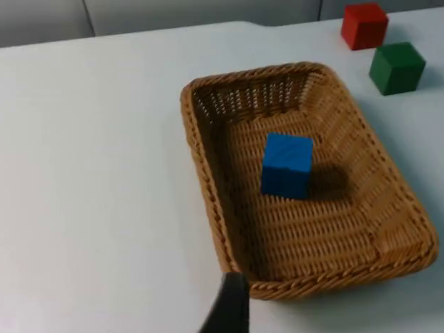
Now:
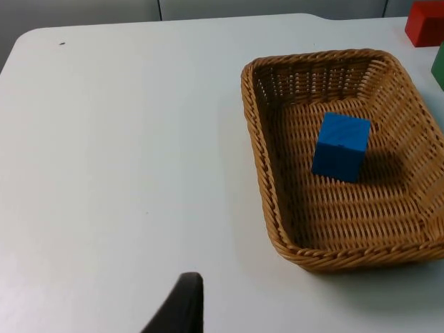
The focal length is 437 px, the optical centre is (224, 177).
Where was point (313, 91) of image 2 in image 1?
[255, 106]
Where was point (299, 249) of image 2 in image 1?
[254, 283]
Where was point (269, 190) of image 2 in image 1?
[218, 222]
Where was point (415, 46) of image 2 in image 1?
[352, 49]
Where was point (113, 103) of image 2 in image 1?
[48, 133]
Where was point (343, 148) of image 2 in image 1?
[289, 169]
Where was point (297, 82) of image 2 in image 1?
[238, 99]
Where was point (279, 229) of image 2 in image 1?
[231, 262]
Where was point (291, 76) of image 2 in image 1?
[231, 93]
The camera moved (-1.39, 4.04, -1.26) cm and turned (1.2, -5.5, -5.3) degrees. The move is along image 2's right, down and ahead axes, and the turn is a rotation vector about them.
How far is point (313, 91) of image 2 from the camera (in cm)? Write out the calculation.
Match in image 1: (255, 106)
Lens distortion: small
Corrected for the turn = (255, 106) rotated by (-1.2, 5.5, 5.3) degrees = (303, 120)
Shift in y = 120 - 91 = 29 px
Pixels from centre = 120 - 177 = -57 px
Depth = (focal length * move down - pixels from centre * move ahead) / shift = (437 * 4.04 - (-57) * (-1.26)) / 29 = (1765.48 - 71.82) / 29 = 1693.66 / 29 = 58.4 cm
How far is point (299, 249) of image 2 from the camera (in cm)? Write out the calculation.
Match in image 1: (254, 283)
Lens distortion: small
Corrected for the turn = (254, 283) rotated by (-1.2, 5.5, 5.3) degrees = (286, 298)
Shift in y = 298 - 249 = 49 px
Pixels from centre = 298 - 177 = 121 px
Depth = (focal length * move down - pixels from centre * move ahead) / shift = (437 * 4.04 - 121 * (-1.26)) / 49 = (1765.48 - (-152.46)) / 49 = 1917.94 / 49 = 39.1 cm
